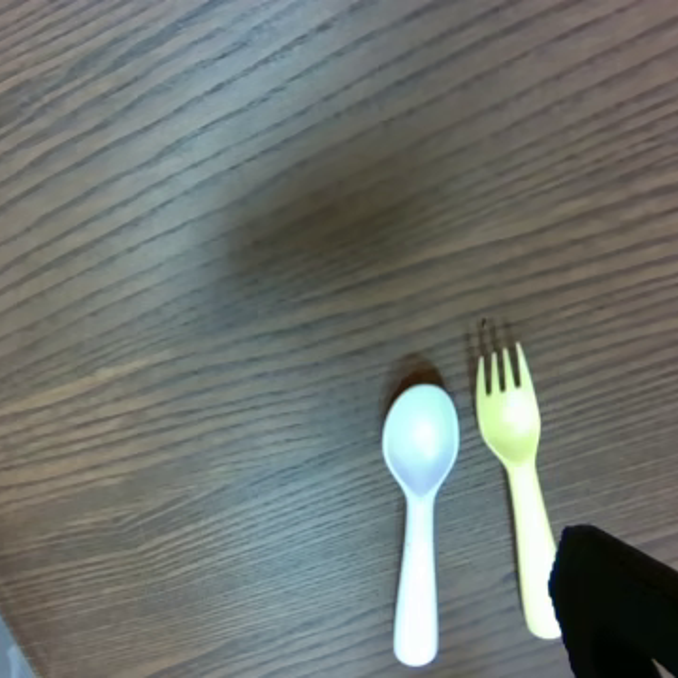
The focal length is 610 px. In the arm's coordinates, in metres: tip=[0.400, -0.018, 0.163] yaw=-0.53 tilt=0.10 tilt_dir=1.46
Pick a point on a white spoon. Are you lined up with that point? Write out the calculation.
White spoon: pixel (422, 417)
Where the gripper would land: (271, 284)
Error right in the picture ≈ 0.065 m
Error up in the picture ≈ -0.054 m
Picture right, in the arm's axes = (cos(yaw), sin(yaw)) = (cos(-0.53), sin(-0.53)) = (0.863, -0.506)
Picture up, in the arm's axes = (-sin(yaw), cos(yaw)) = (0.506, 0.863)
Move = error right × picture right + error up × picture up = 0.065 × (0.863, -0.506) + (-0.054) × (0.506, 0.863) = (0.029, -0.079) m
Target = tip + move = (0.400, -0.018) + (0.029, -0.079) = (0.429, -0.097) m
Distance to move = √(0.029² + (-0.079)²) = 0.084 m
Lined up (within 0.02 m)? 0.084 ≥ 0.02, so no
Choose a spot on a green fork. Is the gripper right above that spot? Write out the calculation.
Green fork: pixel (507, 403)
Where the gripper would land: (271, 284)
Error right in the picture ≈ 0.101 m
Error up in the picture ≈ -0.048 m
Picture right, in the arm's axes = (cos(yaw), sin(yaw)) = (cos(-0.53), sin(-0.53)) = (0.863, -0.506)
Picture up, in the arm's axes = (-sin(yaw), cos(yaw)) = (0.506, 0.863)
Move = error right × picture right + error up × picture up = 0.101 × (0.863, -0.506) + (-0.048) × (0.506, 0.863) = (0.063, -0.093) m
Target = tip + move = (0.400, -0.018) + (0.063, -0.093) = (0.463, -0.111) m
Distance to move = √(0.063² + (-0.093)²) = 0.112 m
Lined up (within 0.02 m)? 0.112 ≥ 0.02, so no
